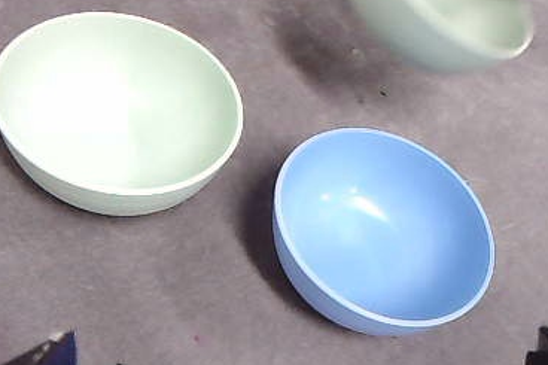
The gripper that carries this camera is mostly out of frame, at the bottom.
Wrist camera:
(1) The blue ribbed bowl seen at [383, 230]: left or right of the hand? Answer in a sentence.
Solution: Relative to my fingers, the blue ribbed bowl seen at [383, 230] is on my right.
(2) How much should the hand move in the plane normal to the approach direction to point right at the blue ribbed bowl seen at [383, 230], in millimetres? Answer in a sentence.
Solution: The sideways and vertical offset from the gripper's axis to the blue ribbed bowl seen at [383, 230] is 52 mm right and 94 mm down.
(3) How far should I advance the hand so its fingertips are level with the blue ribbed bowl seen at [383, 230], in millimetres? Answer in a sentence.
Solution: Projected onto the approach axis, the distance from the fingertips to the blue ribbed bowl seen at [383, 230] comes to 304 mm.
